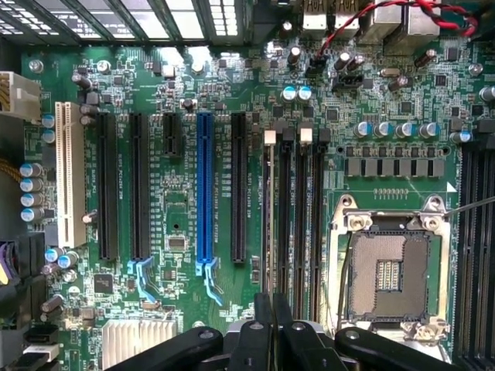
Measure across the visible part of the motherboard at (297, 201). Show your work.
Physical size ≈ 26.9 cm
Endpoints: (24, 209), (458, 197)
Apparent size = √((458 - 24)² + (209 - 197)²) = 434 px
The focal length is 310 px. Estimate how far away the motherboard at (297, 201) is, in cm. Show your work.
Distance = focal length × physical size / apparent size = 310 × 26.9 / 434 = 19.2 cm
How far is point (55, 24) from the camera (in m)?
0.16
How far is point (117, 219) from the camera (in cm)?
19.3
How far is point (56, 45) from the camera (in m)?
0.19
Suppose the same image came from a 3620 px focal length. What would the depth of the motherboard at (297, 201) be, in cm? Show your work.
Distance = focal length × physical size / apparent size = 3620 × 26.9 / 434 = 224.4 cm
